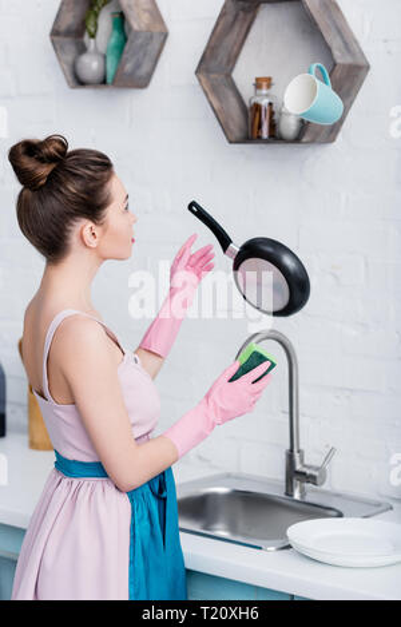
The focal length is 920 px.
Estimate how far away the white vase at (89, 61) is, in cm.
239.8
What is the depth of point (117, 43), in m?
2.37
